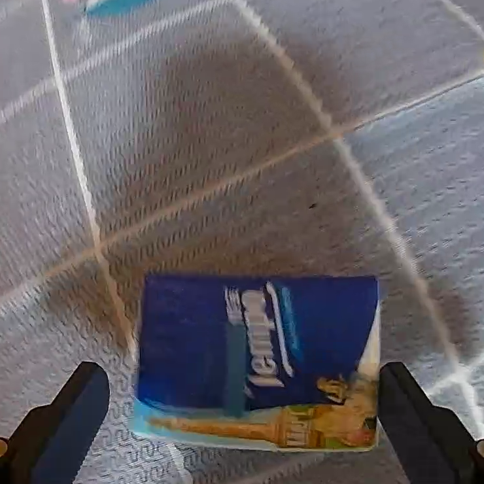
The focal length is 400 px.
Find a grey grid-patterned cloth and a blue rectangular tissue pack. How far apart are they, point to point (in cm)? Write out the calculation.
Grey grid-patterned cloth: at (258, 74), depth ≈ 17.4 cm
Blue rectangular tissue pack: at (261, 363), depth ≈ 11.3 cm
Difference in the image plane ≈ 11.5 cm
Depth difference = 17.4 - 11.3 = 6.1 cm
Total distance = sqrt(difference in the image plane^2 + depth difference^2) = sqrt(11.5^2 + 6.1^2) = 13.0 cm
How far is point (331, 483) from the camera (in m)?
0.124
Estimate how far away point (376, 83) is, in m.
0.166
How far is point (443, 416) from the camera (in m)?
0.080
